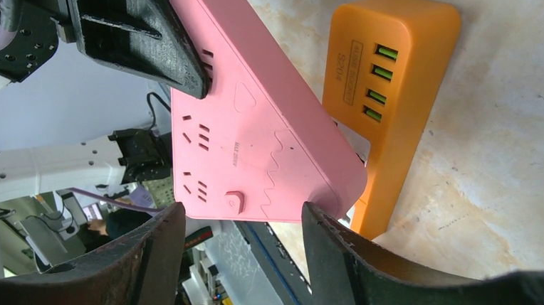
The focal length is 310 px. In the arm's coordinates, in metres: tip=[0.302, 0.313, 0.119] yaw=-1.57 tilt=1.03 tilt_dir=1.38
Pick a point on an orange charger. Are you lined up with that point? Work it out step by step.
Orange charger: pixel (394, 30)
Where the gripper would land if it went straight down: (275, 193)
Gap right in the picture ≈ 0.005 m
Gap up in the picture ≈ 0.073 m
Picture right, in the arm's axes = (cos(yaw), sin(yaw)) = (cos(-1.57), sin(-1.57)) = (0.001, -1.000)
Picture up, in the arm's axes = (-sin(yaw), cos(yaw)) = (1.000, 0.001)
Move = gap right × picture right + gap up × picture up = 0.005 × (0.001, -1.000) + 0.073 × (1.000, 0.001) = (0.073, -0.005) m
Goal = tip + move = (0.302, 0.313) + (0.073, -0.005) = (0.375, 0.308) m
Length of the move = √(0.073² + (-0.005)²) = 0.073 m
Lined up (within 0.02 m)? 0.073 ≥ 0.02, so no
